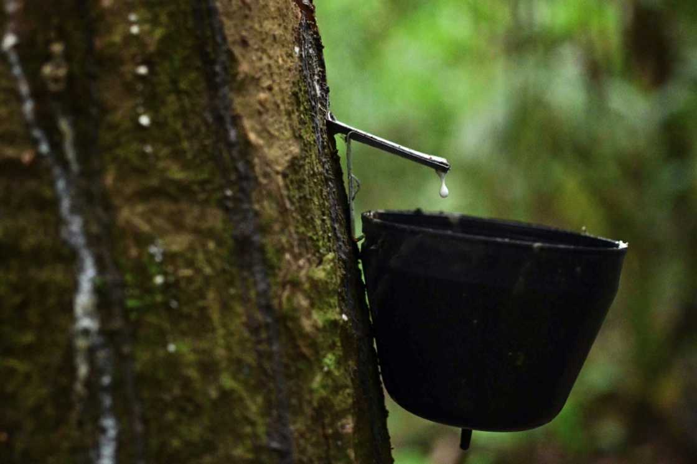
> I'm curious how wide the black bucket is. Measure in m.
0.129 m
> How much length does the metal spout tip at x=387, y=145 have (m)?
0.077 m
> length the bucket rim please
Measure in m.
0.147 m
